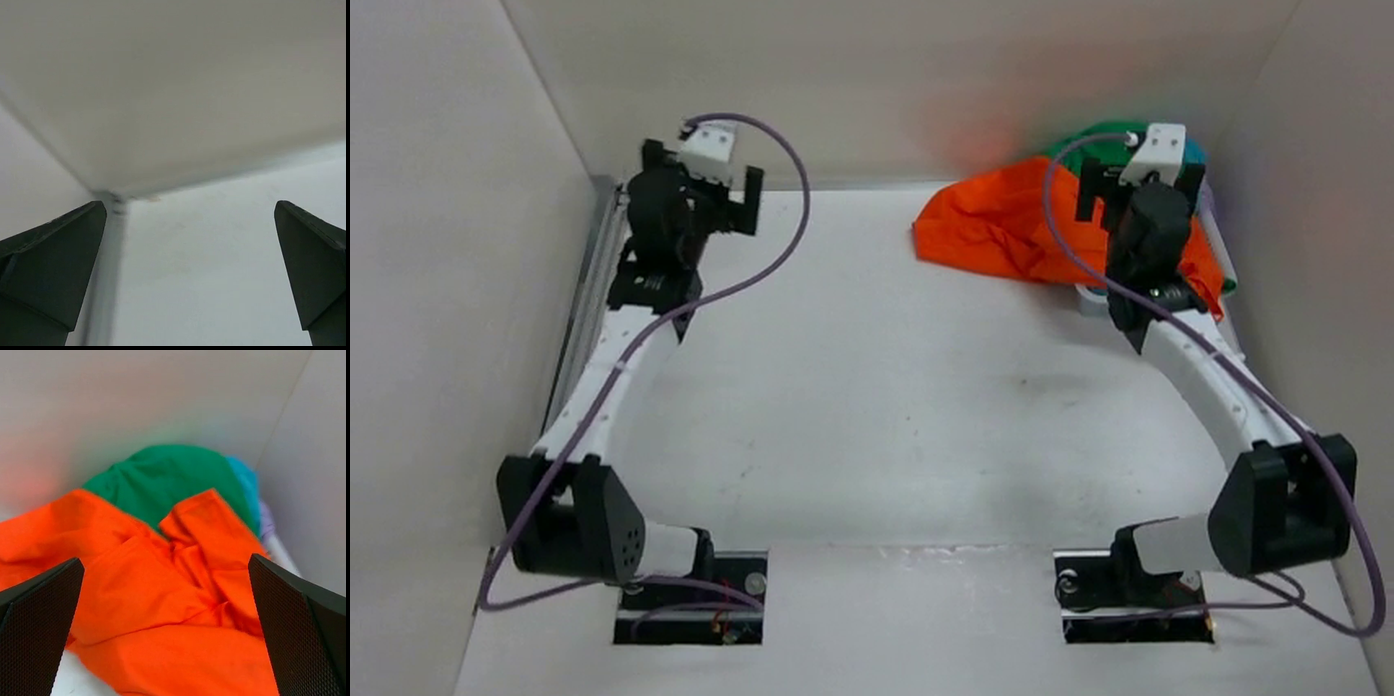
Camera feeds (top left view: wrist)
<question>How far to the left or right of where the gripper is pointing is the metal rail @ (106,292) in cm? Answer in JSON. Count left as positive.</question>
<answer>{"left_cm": 15.6}</answer>
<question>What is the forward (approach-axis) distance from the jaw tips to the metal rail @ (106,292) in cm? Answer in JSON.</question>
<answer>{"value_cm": 8.4}</answer>
